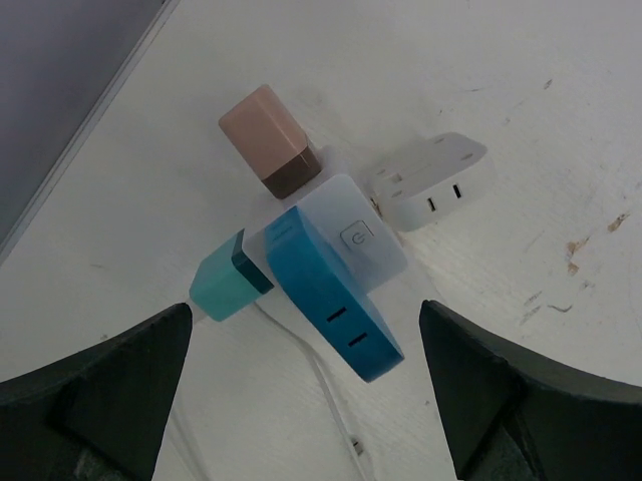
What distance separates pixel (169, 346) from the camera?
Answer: 5.1 inches or so.
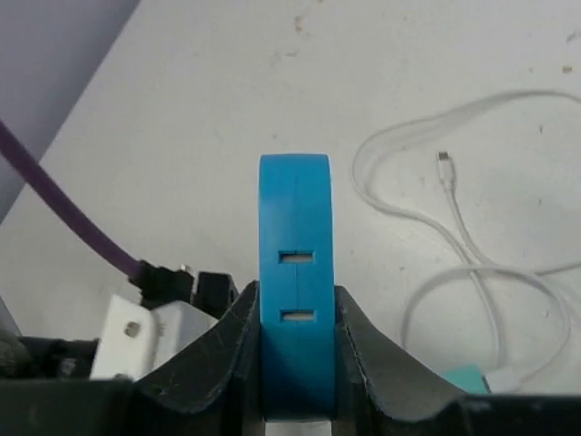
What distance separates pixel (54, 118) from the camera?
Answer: 29.0 inches or so.
